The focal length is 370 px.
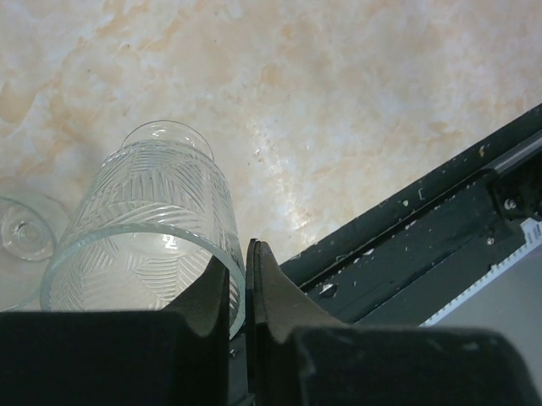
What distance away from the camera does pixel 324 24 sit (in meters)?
0.384

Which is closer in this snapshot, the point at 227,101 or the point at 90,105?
the point at 90,105

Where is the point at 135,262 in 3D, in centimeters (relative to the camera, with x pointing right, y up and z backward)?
(-6.0, -2.6, -15.7)

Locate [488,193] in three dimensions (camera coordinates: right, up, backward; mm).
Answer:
(272, 12, -477)

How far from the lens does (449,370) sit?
31mm

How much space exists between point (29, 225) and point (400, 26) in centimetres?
43.0

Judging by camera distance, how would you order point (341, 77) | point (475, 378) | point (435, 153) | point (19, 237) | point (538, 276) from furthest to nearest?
point (538, 276) → point (435, 153) → point (341, 77) → point (19, 237) → point (475, 378)

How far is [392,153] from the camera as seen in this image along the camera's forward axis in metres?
0.426

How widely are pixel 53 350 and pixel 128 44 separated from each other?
1.114 ft

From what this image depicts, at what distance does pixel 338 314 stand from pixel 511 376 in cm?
39.0

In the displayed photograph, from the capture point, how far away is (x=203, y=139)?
1.129ft

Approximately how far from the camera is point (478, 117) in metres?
0.470

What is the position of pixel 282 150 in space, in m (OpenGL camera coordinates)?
(0.011, 0.054, -0.375)

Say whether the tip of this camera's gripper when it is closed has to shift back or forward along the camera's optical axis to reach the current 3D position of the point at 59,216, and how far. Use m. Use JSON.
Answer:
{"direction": "forward", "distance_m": 0.152}

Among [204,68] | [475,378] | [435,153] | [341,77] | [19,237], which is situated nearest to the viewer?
[475,378]

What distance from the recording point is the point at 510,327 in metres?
0.507

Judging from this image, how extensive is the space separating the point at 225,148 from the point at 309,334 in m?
0.330

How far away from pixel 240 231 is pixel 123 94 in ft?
0.550

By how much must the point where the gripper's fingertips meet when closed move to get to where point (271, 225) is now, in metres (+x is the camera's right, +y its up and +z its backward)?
(0.010, -0.004, -0.227)

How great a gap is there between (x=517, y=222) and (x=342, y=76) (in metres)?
0.308

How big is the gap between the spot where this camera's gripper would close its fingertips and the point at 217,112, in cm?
22.9

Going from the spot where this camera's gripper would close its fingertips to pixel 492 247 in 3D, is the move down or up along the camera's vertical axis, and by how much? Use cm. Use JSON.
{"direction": "down", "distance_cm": 3.7}

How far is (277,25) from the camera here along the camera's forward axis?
364 millimetres

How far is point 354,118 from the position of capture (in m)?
0.404

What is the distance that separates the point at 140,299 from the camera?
0.153 m

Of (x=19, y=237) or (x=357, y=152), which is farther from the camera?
(x=357, y=152)

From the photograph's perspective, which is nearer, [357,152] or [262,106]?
[262,106]
